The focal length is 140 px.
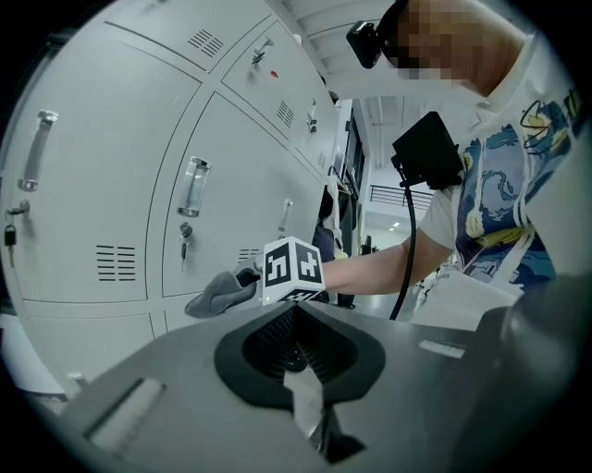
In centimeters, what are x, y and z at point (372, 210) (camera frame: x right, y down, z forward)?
(355.4, -114.5, 605.5)

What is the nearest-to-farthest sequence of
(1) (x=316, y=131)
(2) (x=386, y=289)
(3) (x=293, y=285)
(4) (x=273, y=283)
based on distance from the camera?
(3) (x=293, y=285) → (4) (x=273, y=283) → (2) (x=386, y=289) → (1) (x=316, y=131)

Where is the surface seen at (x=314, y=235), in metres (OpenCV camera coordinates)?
(0.142, 0.005, 1.073)

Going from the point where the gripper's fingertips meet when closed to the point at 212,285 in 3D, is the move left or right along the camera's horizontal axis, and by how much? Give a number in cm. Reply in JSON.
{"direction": "left", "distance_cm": 15.5}

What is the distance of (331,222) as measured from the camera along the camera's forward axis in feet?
3.920

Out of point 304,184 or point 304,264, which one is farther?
point 304,184

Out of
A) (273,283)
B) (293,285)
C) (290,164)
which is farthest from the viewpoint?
(290,164)

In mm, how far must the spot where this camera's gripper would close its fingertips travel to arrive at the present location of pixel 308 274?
74

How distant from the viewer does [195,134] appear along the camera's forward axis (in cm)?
18.6

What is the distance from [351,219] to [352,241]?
241mm

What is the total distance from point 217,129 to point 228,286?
11.98 inches

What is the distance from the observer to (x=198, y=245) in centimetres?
24.6

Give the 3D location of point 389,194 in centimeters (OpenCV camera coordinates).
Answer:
(432.0, -186.0, 565.6)

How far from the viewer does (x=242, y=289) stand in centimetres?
25.0

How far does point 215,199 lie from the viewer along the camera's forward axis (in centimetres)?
25.7

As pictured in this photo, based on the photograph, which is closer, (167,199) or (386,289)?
(167,199)

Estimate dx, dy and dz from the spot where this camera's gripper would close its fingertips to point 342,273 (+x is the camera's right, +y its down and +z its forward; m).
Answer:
(0.083, 0.025, 0.153)

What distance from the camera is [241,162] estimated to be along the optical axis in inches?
11.17

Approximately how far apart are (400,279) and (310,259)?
0.710ft

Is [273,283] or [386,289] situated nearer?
[273,283]

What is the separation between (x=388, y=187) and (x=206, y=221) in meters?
7.271

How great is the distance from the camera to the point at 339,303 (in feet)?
5.139

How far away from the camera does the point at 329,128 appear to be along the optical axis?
1.940ft

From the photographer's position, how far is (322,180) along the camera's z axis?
63.4 cm

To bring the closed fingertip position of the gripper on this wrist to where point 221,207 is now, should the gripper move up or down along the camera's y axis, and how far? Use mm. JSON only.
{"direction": "up", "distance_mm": 111}

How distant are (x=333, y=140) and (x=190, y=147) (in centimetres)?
69.5

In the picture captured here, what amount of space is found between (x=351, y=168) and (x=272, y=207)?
4.114 metres
